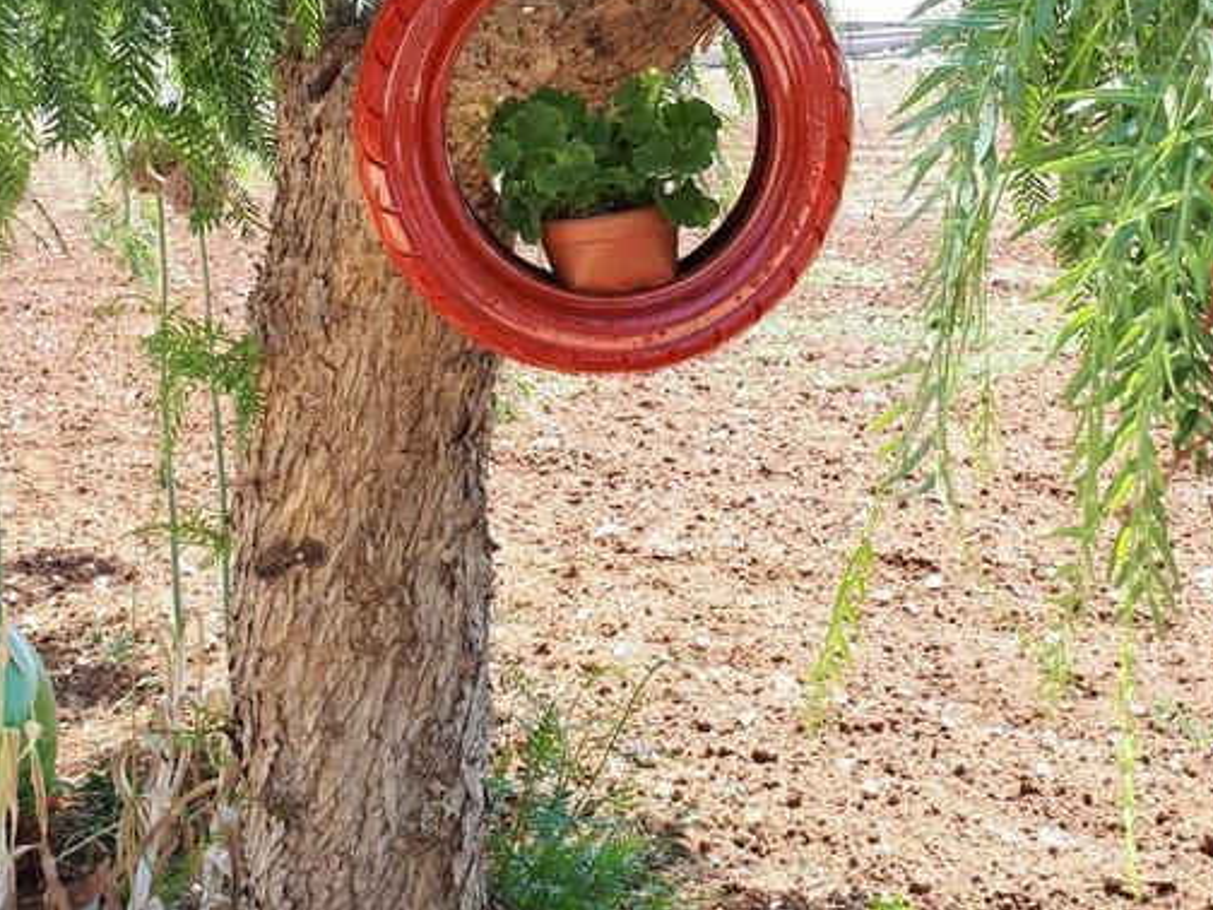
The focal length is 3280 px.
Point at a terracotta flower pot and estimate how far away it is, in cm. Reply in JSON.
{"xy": [612, 251], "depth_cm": 365.5}
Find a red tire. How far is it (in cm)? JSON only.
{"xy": [451, 220], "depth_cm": 346.0}
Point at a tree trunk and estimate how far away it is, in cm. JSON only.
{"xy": [357, 576], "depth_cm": 422.9}
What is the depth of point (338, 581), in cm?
422.8
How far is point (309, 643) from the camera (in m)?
4.234
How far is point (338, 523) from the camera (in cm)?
421.0
